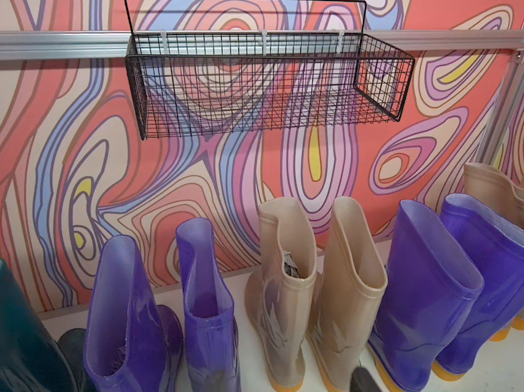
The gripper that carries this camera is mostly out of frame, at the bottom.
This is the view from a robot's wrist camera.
Q: Compare the glossy beige rubber boot at (353, 280) and the purple boot at (211, 332): which is nearer the fingertips?
A: The purple boot.
